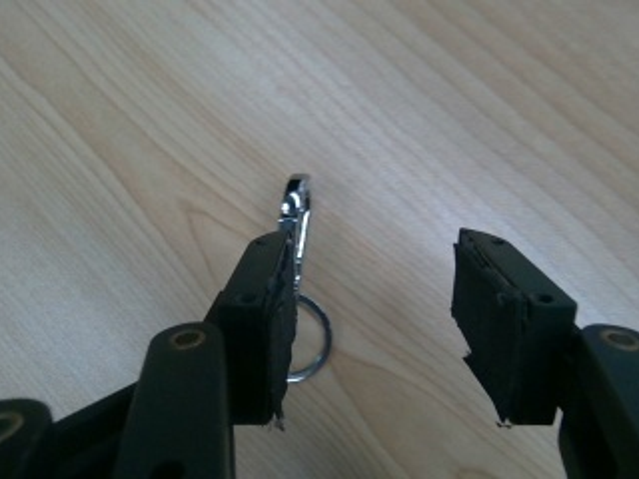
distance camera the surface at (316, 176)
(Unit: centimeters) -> roughly 16 centimeters
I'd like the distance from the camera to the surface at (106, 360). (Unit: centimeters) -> roughly 15 centimeters
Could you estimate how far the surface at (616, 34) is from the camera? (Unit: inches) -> roughly 6 inches
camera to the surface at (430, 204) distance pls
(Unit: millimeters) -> roughly 153 millimeters
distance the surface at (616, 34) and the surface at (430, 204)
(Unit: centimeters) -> roughly 10 centimeters
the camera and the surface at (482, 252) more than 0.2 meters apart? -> nope
